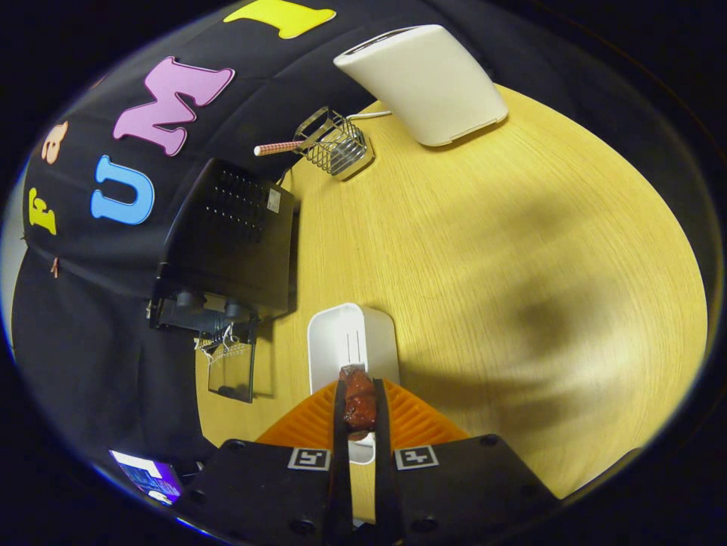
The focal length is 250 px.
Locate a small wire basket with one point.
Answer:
[335, 144]

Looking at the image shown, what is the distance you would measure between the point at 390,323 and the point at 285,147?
0.280 m

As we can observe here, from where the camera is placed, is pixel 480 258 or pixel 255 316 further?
pixel 255 316

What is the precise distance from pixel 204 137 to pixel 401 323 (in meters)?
0.739

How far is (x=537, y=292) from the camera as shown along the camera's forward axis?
148 mm

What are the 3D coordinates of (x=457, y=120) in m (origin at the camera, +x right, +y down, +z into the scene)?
(0.091, -0.170, 0.185)

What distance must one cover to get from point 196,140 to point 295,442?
795mm

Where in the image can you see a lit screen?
(150, 474)

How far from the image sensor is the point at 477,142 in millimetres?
215

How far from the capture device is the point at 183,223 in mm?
237

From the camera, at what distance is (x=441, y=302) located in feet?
0.655

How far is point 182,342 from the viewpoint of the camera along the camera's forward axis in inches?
34.06

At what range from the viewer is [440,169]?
24.3cm

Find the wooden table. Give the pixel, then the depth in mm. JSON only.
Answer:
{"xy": [510, 265], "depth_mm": 168}

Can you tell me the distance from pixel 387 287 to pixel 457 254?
0.078m

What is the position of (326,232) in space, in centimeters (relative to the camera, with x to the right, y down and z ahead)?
(-5.2, -6.6, 34.5)

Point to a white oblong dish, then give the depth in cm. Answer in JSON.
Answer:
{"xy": [351, 337], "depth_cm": 22.8}

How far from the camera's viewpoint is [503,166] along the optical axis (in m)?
0.190

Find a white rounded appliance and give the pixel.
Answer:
[430, 80]

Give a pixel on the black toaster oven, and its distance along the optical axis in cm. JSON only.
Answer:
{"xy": [229, 235], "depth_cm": 28.4}

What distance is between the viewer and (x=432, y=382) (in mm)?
179

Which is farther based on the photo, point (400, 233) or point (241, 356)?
point (241, 356)

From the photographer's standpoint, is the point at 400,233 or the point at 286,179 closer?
the point at 400,233
